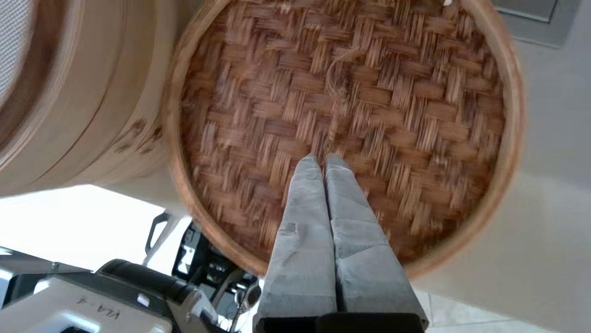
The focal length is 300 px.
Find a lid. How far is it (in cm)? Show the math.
Location: (392, 107)
Endpoints: (165, 139), (521, 139)
Size in pixels = 521 - 165 = 356 px
True size ≈ 27.5 cm
Depth = focal length * true size / size in pixels = 300 * 27.5 / 356 = 23.2 cm
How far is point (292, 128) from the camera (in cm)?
23.1
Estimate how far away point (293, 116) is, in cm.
23.1
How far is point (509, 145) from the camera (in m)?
0.217
